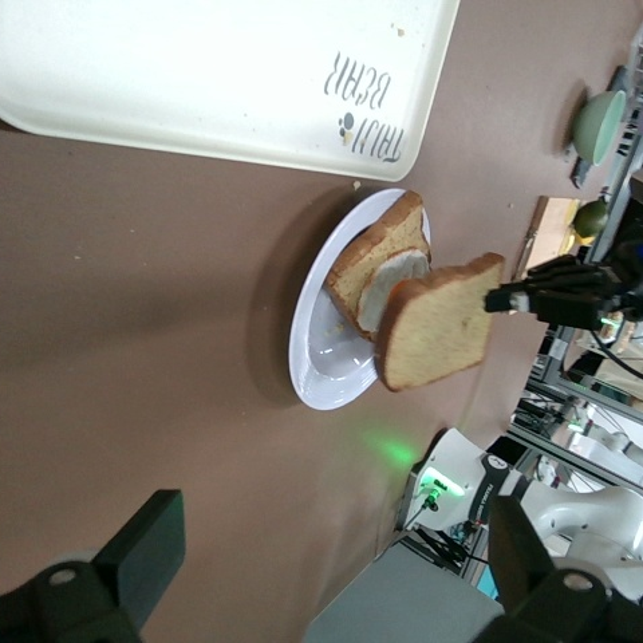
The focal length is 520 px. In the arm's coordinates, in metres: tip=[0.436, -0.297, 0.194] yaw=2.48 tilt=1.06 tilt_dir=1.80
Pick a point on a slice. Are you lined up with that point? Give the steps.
Slice: at (436, 322)
Where the gripper would land if it went straight down: (20, 309)
Error right in the picture ≈ 0.283 m
Error up in the picture ≈ -0.152 m
Picture right, in the arm's axes = (cos(yaw), sin(yaw)) = (cos(2.48), sin(2.48)) = (-0.789, 0.614)
Picture up, in the arm's axes = (-sin(yaw), cos(yaw)) = (-0.614, -0.789)
Move = error right * picture right + error up * picture up = 0.283 * (-0.789, 0.614) + (-0.152) * (-0.614, -0.789) = (-0.130, 0.294) m
Goal = tip + move = (0.436, -0.297) + (-0.130, 0.294) = (0.306, -0.003) m
Length of the move = sqrt((-0.130)^2 + 0.294^2) = 0.321 m
Lined up (within 0.02 m)? 0.321 >= 0.02, so no
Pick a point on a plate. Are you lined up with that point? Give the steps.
Plate: at (318, 361)
Where the gripper would land if it went straight down: (20, 309)
Error right in the picture ≈ 0.189 m
Error up in the picture ≈ -0.167 m
Picture right, in the arm's axes = (cos(yaw), sin(yaw)) = (cos(2.48), sin(2.48)) = (-0.789, 0.614)
Picture up, in the arm's axes = (-sin(yaw), cos(yaw)) = (-0.614, -0.789)
Move = error right * picture right + error up * picture up = 0.189 * (-0.789, 0.614) + (-0.167) * (-0.614, -0.789) = (-0.047, 0.248) m
Goal = tip + move = (0.436, -0.297) + (-0.047, 0.248) = (0.389, -0.049) m
Length of the move = sqrt((-0.047)^2 + 0.248^2) = 0.252 m
Lined up (within 0.02 m)? 0.252 >= 0.02, so no
